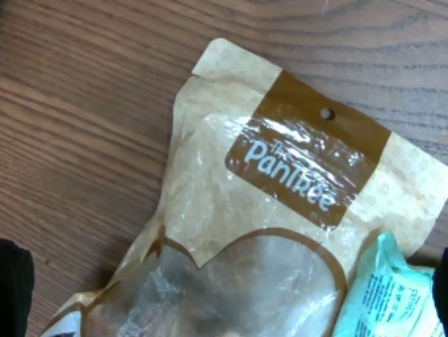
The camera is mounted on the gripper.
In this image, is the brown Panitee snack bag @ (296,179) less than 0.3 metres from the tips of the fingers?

yes

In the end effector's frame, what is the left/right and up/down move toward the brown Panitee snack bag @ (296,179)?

0.036 metres right, then 0.057 metres down

